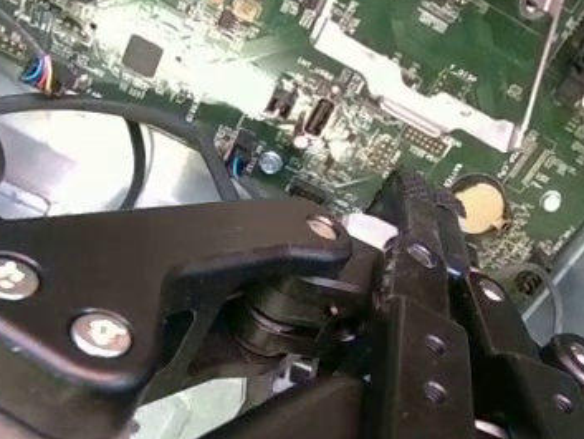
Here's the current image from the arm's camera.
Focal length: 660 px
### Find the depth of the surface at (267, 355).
~0.110 m

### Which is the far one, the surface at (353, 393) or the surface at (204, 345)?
the surface at (204, 345)

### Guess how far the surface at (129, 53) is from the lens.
~0.219 m

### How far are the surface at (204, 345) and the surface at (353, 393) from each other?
~0.031 m

